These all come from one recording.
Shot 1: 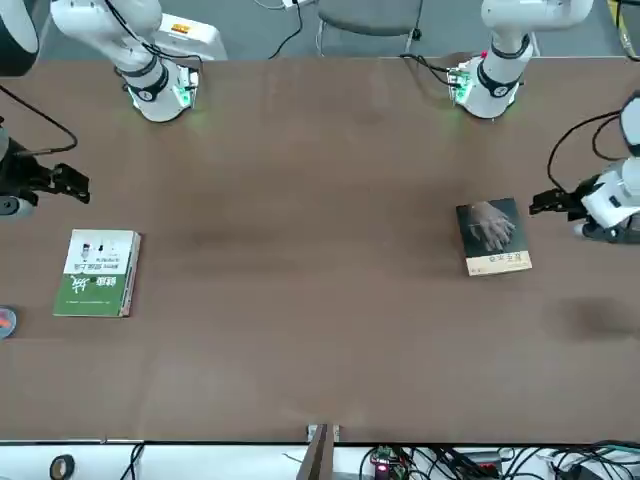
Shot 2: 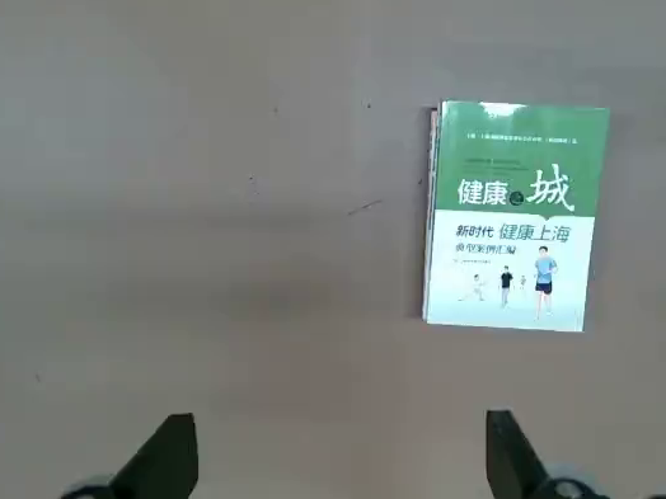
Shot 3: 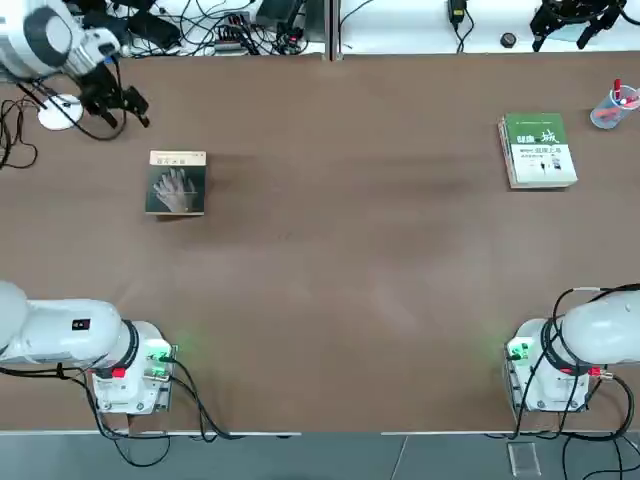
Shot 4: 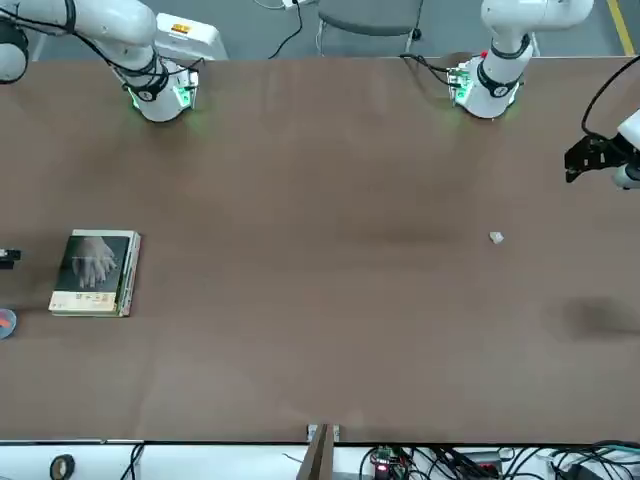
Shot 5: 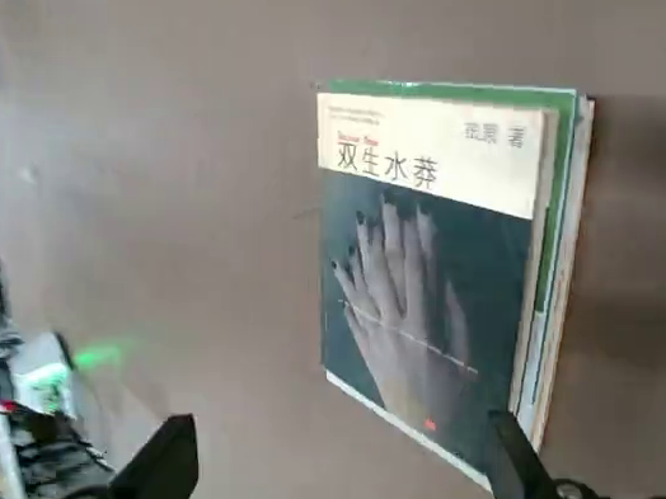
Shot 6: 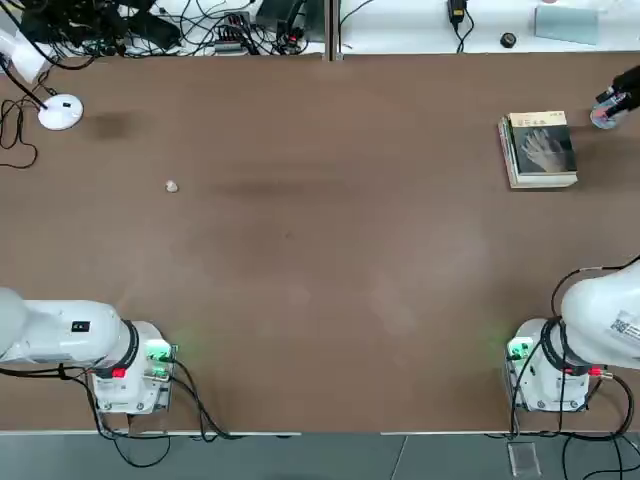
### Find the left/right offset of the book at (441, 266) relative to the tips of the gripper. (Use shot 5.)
right by 4.8 cm

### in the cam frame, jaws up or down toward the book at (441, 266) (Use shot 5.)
up

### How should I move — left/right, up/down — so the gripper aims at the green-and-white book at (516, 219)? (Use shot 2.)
right by 16.0 cm, up by 3.6 cm

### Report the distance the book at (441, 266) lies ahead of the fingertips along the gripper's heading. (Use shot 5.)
approximately 13.2 cm

